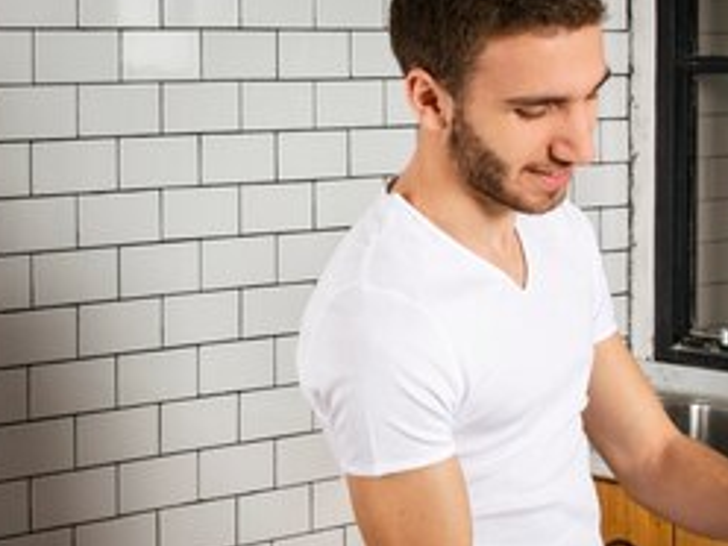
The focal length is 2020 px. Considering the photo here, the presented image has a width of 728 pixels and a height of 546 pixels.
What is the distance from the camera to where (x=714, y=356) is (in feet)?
14.3

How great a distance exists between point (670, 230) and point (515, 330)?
6.10ft

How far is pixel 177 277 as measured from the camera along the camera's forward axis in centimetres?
357

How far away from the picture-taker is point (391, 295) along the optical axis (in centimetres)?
251

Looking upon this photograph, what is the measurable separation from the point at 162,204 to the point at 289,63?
0.40 m

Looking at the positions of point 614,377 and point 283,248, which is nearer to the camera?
point 614,377

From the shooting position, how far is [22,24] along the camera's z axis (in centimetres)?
330

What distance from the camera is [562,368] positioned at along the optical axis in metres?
2.70

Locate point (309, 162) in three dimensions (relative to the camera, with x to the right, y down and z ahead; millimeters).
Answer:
(-102, -207, 3794)

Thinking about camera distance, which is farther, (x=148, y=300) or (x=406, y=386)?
(x=148, y=300)

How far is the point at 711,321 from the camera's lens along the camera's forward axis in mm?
4442

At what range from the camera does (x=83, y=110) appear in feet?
11.1

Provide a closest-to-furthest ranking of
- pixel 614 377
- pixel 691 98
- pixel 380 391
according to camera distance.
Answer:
pixel 380 391
pixel 614 377
pixel 691 98

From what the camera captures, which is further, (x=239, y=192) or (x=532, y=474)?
(x=239, y=192)

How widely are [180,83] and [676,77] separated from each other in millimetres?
1299

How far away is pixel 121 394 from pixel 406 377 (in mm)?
1155

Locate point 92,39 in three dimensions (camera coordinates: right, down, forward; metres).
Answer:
(-0.46, -0.40, 3.41)

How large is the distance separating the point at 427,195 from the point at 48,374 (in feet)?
3.26

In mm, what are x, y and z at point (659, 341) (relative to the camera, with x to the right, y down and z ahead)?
(637, 150, 4459)

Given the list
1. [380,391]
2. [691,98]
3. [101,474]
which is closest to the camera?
[380,391]

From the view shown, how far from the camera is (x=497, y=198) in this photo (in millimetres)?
2598

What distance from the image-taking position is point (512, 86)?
2544 millimetres

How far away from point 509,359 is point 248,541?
1261mm
